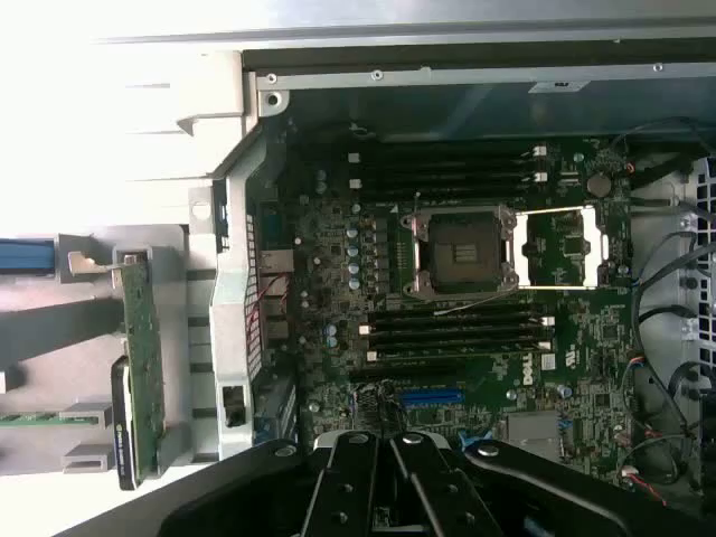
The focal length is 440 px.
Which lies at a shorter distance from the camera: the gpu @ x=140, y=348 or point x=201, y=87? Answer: point x=201, y=87
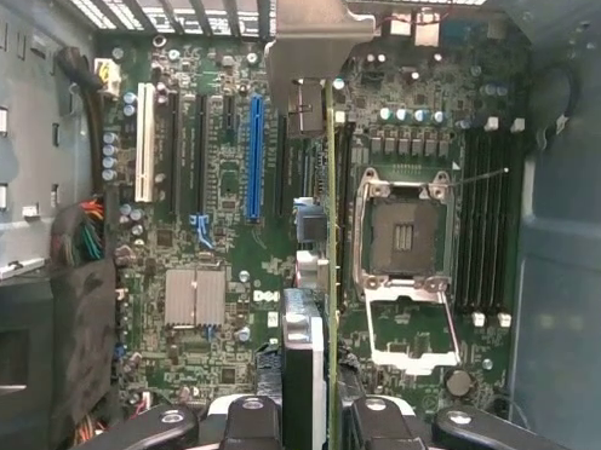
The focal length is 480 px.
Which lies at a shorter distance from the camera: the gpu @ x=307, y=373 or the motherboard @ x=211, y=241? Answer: the gpu
